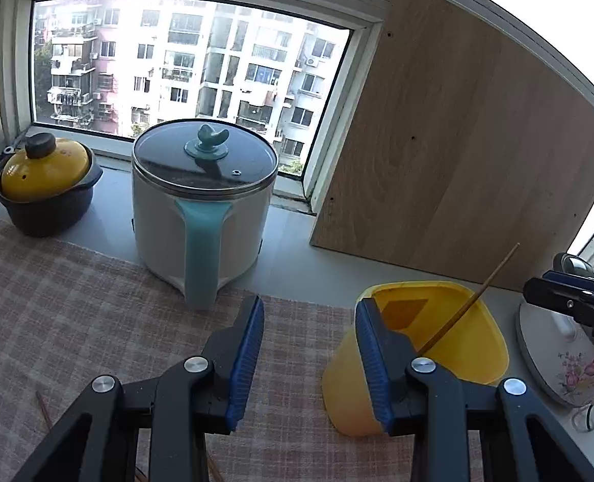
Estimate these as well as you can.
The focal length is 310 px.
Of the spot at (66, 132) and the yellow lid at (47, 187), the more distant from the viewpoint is the spot at (66, 132).
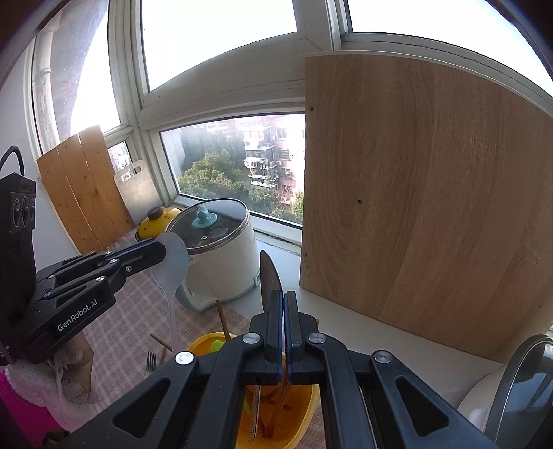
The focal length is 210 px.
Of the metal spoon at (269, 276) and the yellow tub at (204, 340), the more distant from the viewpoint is the yellow tub.
